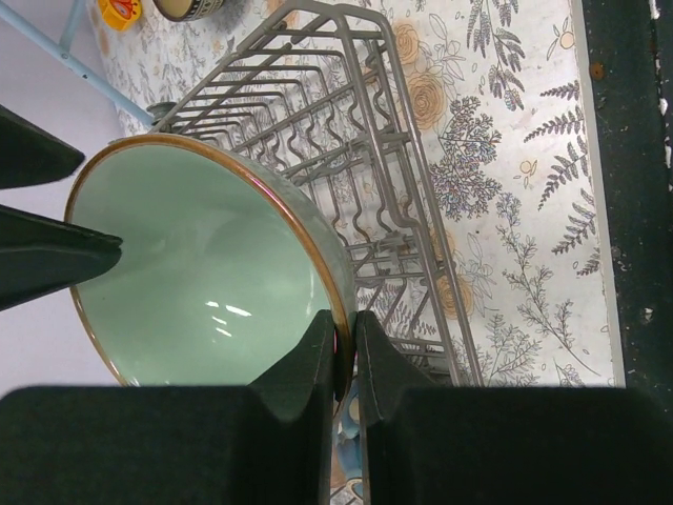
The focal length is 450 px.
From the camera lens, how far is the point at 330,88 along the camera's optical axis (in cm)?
38.3

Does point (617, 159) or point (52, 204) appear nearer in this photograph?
point (617, 159)

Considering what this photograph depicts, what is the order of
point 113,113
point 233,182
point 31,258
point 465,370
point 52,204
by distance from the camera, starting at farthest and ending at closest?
point 113,113 > point 52,204 > point 465,370 > point 233,182 > point 31,258

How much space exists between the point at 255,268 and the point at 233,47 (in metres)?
0.359

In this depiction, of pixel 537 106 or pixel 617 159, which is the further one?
pixel 537 106

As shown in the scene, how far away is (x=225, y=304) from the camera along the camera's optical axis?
7.81 inches

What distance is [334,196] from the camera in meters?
0.414

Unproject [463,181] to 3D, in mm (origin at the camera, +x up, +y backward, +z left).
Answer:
(50, -314, -89)

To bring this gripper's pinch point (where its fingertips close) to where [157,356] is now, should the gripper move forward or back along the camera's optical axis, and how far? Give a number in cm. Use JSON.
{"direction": "forward", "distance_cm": 4.4}

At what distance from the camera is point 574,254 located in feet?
0.887

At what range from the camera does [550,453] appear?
1.20 inches

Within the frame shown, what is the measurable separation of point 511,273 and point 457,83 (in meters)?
0.133

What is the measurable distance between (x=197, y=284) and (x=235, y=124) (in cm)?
34.3

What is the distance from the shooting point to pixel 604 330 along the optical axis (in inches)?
10.60

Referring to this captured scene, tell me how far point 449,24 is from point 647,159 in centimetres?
14.7

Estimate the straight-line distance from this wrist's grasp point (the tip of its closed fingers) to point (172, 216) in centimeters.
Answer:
8.3

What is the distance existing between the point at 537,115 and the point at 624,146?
5.1 cm

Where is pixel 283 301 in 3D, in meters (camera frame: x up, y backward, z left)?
(-0.020, -0.190, 0.022)

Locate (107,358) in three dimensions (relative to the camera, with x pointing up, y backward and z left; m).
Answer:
(-0.043, -0.186, 0.093)

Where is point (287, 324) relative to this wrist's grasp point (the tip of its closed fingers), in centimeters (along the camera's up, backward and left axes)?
(-1.0, -4.1, 2.5)

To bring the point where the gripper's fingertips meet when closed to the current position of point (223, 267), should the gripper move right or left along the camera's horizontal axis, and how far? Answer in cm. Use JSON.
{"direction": "left", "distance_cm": 5.2}

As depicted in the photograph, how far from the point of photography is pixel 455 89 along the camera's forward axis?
300 mm

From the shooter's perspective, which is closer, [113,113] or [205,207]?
[205,207]

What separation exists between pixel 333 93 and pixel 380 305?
0.617ft

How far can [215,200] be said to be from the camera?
6.94 inches

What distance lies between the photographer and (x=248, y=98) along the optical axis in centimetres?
47.2

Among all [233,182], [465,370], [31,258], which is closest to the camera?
[31,258]
